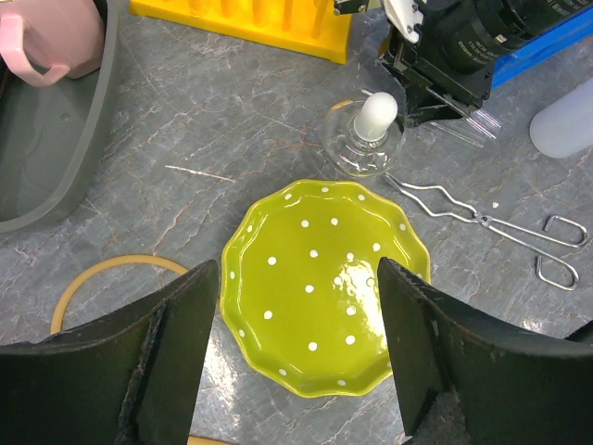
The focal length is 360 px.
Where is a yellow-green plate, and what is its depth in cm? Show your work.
Location: (301, 310)
Edge pixels: (278, 382), (360, 186)
Size in pixels = √((360 - 278)² + (382 - 186)²) = 212 px
True size ≈ 19.0 cm
Depth = focal length · true size / size in pixels = 360 · 19.0 / 212 = 32.3 cm
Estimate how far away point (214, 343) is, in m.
0.327
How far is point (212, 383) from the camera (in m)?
0.320
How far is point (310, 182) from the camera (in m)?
0.341
